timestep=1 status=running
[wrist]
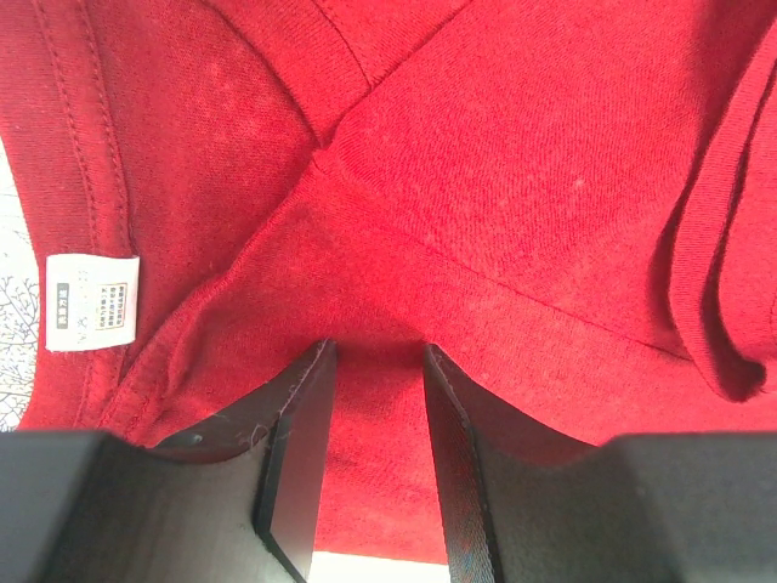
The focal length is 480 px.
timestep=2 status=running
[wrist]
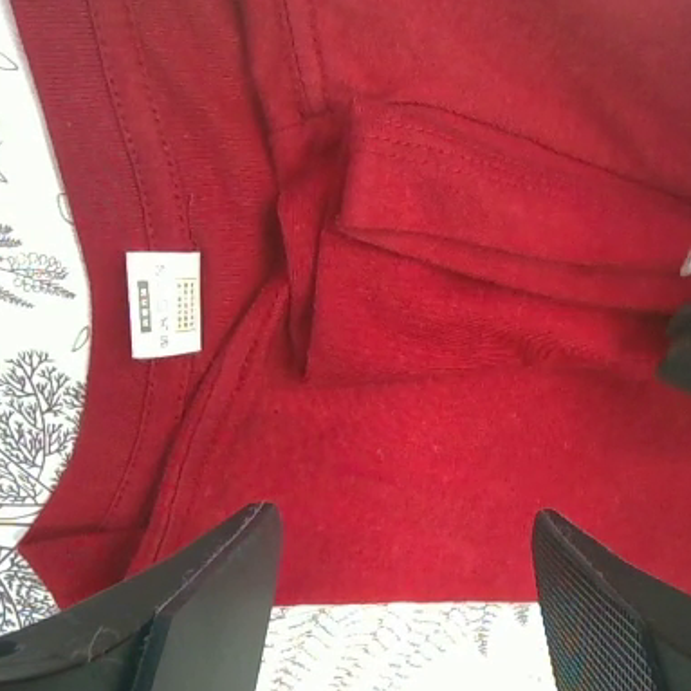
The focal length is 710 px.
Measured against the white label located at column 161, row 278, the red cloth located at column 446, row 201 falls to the right in the image.
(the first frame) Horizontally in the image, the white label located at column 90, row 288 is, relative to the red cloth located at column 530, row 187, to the left.
